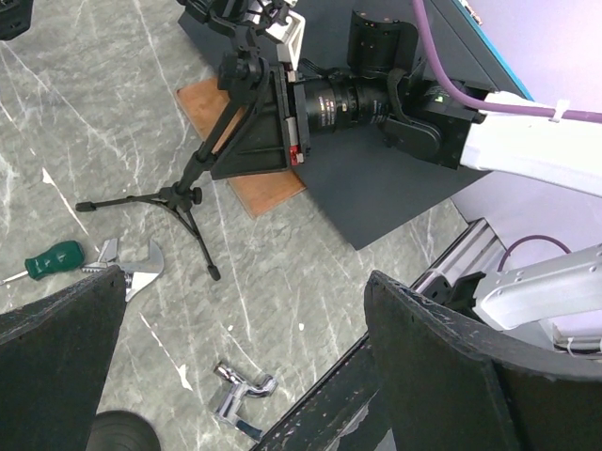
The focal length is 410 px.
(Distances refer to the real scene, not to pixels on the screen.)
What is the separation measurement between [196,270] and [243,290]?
7.1cm

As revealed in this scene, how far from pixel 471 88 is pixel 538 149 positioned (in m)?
0.085

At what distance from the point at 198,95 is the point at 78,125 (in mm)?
178

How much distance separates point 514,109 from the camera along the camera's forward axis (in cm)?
37.0

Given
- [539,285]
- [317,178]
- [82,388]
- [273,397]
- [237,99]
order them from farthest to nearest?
[317,178] > [273,397] > [539,285] > [237,99] > [82,388]

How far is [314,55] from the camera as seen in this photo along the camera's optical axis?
0.541 meters

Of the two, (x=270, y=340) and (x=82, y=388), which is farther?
(x=270, y=340)

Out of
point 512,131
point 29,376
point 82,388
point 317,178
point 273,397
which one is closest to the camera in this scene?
point 29,376

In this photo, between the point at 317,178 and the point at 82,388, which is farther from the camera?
the point at 317,178

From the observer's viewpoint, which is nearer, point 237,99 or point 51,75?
point 237,99

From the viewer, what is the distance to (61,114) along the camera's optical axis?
19.62 inches

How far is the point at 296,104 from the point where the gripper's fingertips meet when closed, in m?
0.268

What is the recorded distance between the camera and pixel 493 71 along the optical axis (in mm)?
479

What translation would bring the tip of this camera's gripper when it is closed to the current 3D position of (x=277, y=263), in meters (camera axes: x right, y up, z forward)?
(-0.014, -0.037, 0.443)

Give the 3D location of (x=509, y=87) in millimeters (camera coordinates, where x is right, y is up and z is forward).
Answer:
(233, 155, 480)

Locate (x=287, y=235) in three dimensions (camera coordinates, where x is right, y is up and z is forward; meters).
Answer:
(-0.022, -0.015, 0.613)

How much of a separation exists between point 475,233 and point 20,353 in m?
0.846

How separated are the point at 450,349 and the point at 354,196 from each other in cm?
51.8

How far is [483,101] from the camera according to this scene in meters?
0.373

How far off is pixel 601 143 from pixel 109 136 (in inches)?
20.77

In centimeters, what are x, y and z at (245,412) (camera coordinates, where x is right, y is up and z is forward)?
(-7.0, -23.6, 50.5)

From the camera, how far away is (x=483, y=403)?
0.072 metres

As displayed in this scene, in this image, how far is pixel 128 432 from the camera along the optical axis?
0.421 metres

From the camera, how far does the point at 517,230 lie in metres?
0.822

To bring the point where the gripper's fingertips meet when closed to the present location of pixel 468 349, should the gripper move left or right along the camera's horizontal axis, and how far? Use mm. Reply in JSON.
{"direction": "right", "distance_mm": 53}

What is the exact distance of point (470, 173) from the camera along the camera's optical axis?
1.743 feet

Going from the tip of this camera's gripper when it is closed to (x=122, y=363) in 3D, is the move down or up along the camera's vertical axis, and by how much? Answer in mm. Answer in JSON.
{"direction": "down", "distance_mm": 142}
